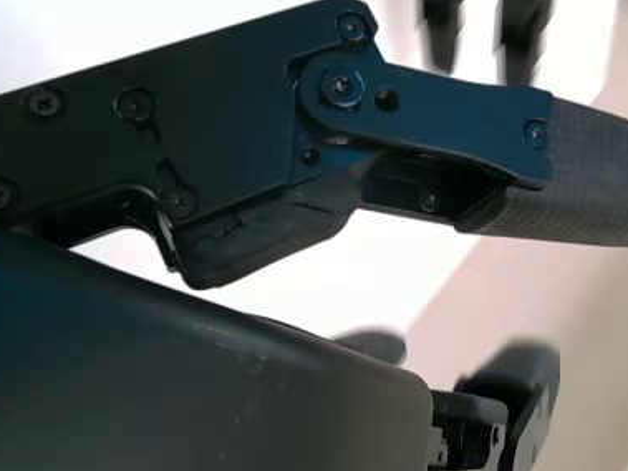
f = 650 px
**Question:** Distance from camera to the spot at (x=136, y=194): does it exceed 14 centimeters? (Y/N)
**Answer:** N

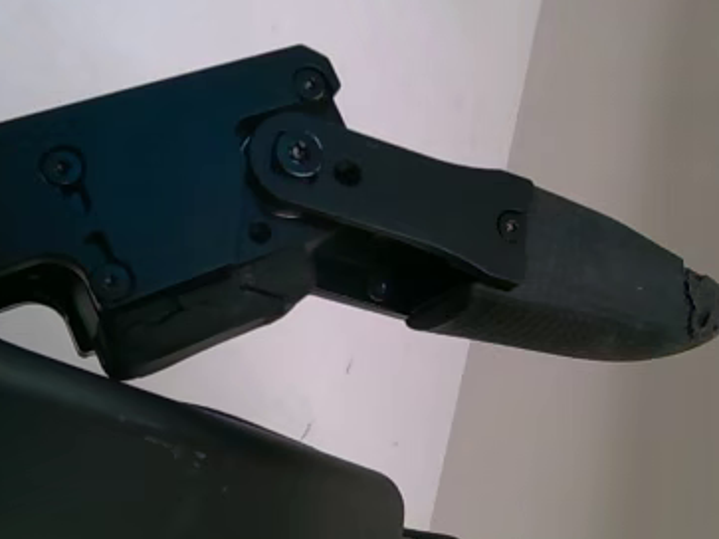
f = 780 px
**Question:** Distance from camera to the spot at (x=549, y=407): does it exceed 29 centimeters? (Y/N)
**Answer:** Y

